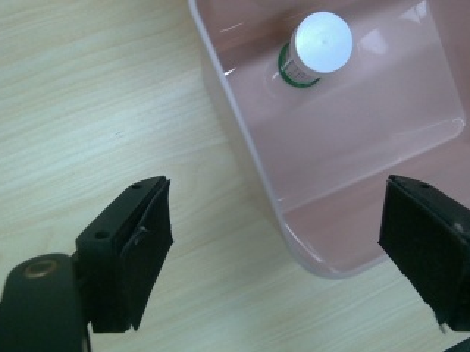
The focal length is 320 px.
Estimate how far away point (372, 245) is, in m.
0.169
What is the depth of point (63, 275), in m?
0.061
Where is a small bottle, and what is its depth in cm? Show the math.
Position in the image: (315, 55)
Endpoints: (295, 31), (336, 71)
Size in the image = √((336 − 295)² + (71 − 31)²) = 57 px
Actual size ≈ 3.7 cm
Distance from the camera = focal length × actual size ÷ size in the image = 320 × 3.7 ÷ 57 = 20.8 cm
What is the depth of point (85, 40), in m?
0.241
